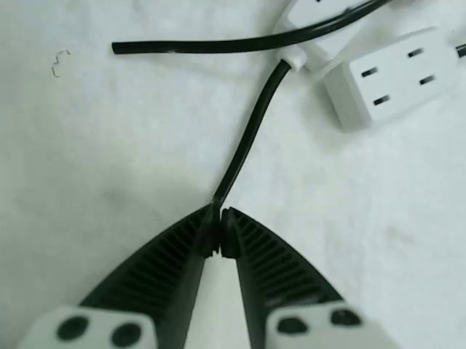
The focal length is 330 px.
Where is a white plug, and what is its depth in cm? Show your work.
Position in the image: (373, 87)
Endpoints: (382, 48), (408, 109)
Size in pixels = √((408 − 382)² + (109 − 48)²) = 66 px
Physical size ≈ 2.6 cm
Depth = focal length × physical size / size in pixels = 330 × 2.6 / 66 = 13.0 cm
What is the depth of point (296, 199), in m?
0.142
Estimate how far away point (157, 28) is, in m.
0.141
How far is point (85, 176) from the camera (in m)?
0.135
